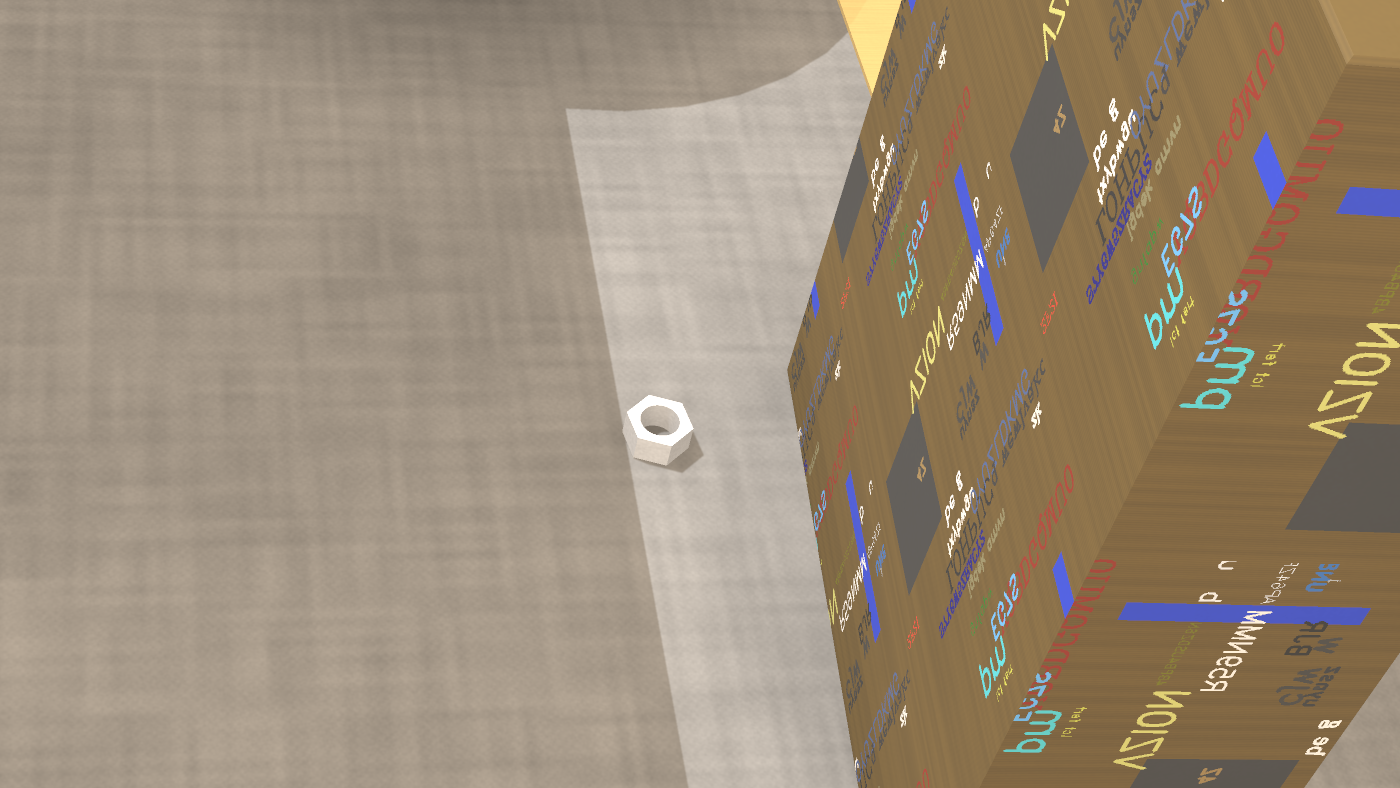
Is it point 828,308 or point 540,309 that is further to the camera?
point 540,309

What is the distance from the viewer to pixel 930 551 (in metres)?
0.399

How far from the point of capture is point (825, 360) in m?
0.476

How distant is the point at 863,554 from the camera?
442 mm

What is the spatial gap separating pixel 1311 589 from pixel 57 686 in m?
0.230

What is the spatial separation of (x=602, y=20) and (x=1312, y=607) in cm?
29.8

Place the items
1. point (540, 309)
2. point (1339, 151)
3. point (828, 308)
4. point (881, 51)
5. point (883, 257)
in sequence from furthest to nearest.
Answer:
point (881, 51) > point (540, 309) > point (828, 308) > point (883, 257) > point (1339, 151)

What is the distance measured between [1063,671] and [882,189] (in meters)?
0.127

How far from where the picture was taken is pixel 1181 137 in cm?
29.9

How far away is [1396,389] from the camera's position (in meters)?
0.300

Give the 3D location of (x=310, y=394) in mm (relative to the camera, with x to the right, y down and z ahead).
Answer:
(-83, 0, 481)

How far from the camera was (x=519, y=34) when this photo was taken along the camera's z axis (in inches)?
22.49

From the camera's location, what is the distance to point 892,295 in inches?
16.89

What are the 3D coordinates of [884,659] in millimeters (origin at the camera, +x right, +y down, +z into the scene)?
(35, 50, 425)

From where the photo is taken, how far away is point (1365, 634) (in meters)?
0.345

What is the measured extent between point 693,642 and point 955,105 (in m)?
0.126

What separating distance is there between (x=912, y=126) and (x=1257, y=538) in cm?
12.7

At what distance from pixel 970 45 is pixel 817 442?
0.117 meters

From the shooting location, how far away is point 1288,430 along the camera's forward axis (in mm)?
305

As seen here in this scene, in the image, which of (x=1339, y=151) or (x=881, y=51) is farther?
(x=881, y=51)

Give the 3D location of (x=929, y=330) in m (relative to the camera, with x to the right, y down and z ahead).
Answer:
(0.041, -0.011, 0.405)

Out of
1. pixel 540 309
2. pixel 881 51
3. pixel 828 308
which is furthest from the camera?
pixel 881 51
